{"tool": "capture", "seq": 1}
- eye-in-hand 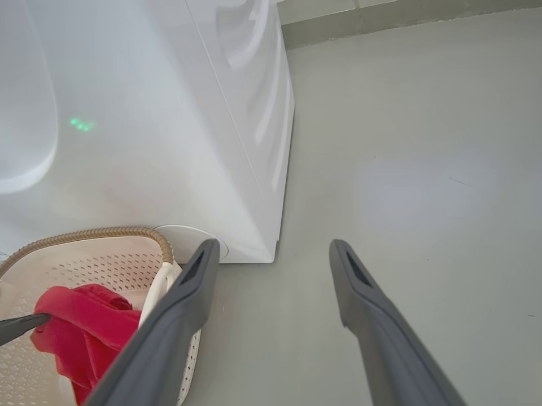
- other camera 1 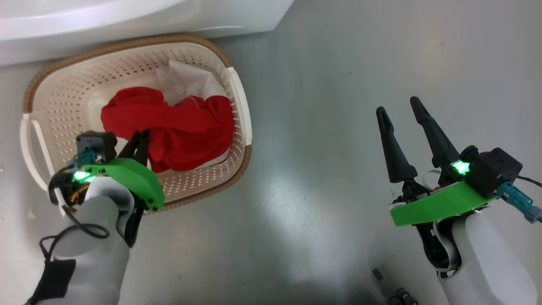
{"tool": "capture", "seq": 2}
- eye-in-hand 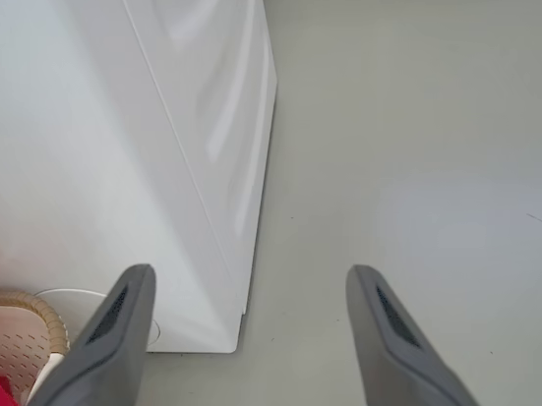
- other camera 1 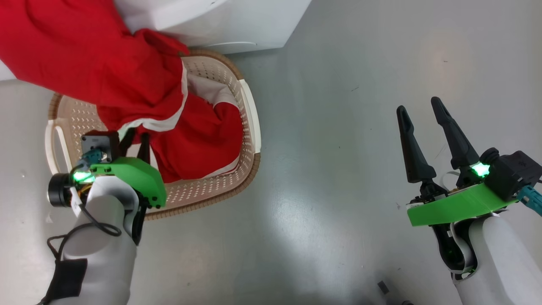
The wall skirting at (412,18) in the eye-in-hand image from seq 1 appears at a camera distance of 70 centimeters.
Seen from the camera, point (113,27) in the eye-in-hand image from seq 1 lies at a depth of 15 centimeters.
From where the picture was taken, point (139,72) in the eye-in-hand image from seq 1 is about 18 centimeters away.
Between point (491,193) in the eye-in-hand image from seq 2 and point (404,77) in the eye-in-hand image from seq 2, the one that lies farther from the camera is point (404,77) in the eye-in-hand image from seq 2.
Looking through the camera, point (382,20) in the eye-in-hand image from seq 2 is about 71 centimeters away.
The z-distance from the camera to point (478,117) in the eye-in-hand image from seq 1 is 47 centimeters.
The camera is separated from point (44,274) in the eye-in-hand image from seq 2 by 32 centimeters.
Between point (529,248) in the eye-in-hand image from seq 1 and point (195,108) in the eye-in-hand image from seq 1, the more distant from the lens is point (529,248) in the eye-in-hand image from seq 1.
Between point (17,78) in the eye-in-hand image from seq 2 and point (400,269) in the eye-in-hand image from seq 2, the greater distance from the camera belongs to point (400,269) in the eye-in-hand image from seq 2.
